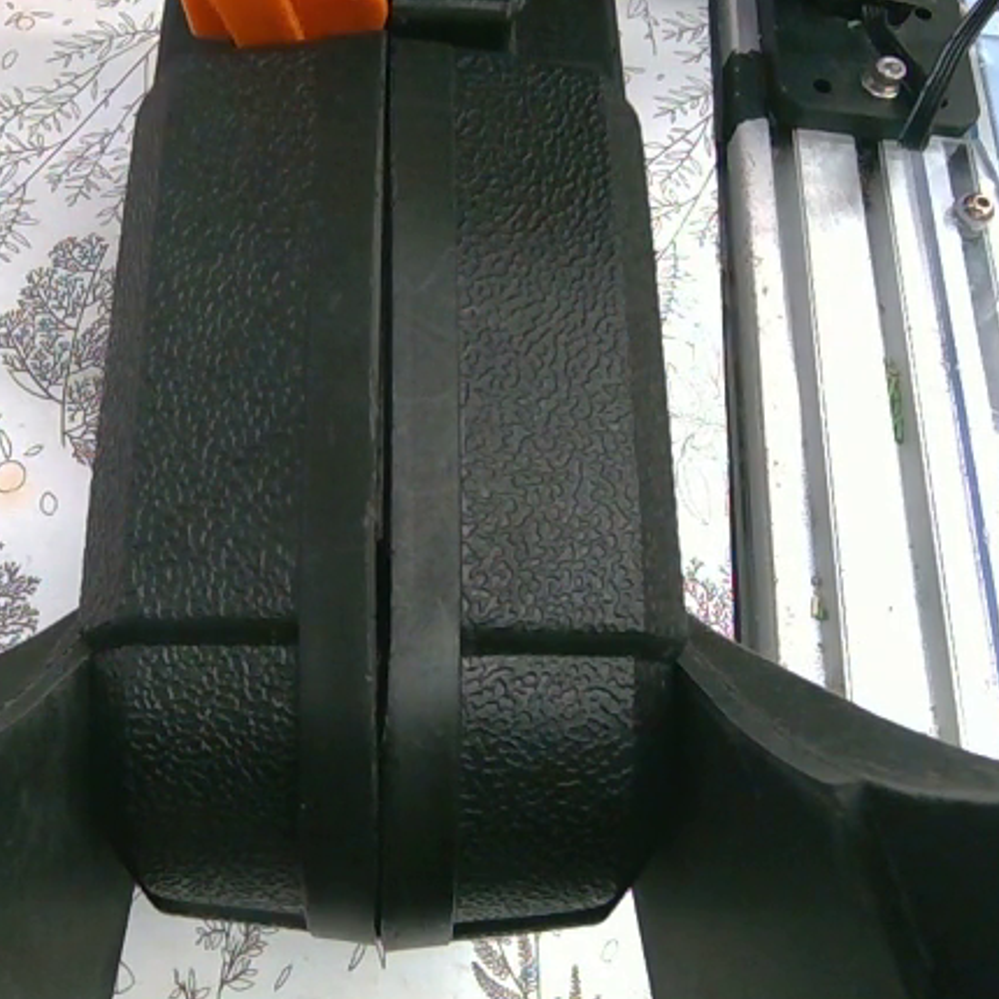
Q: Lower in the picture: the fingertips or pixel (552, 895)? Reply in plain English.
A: In the picture, pixel (552, 895) appears lower than the fingertips.
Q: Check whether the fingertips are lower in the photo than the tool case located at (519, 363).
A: Yes.
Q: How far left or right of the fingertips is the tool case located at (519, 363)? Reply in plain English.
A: I'd say 0.6 in right.
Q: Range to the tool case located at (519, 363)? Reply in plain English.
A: Somewhere near 3.9 in.
